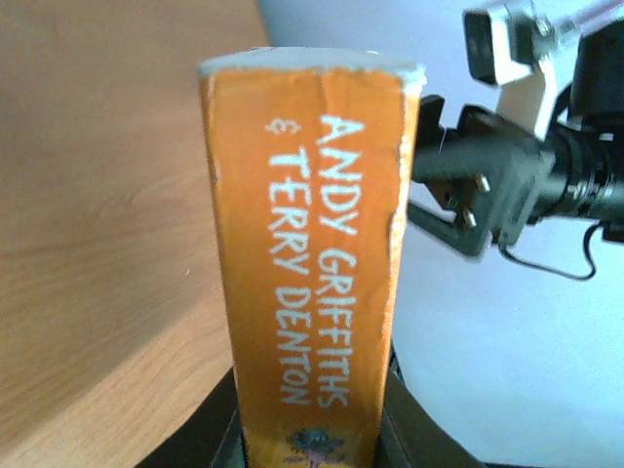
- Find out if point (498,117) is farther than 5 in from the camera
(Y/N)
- Y
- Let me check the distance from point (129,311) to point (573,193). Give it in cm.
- approx. 30.0 cm
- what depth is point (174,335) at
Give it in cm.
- approx. 28.6 cm
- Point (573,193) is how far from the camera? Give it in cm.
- approx. 23.6 cm
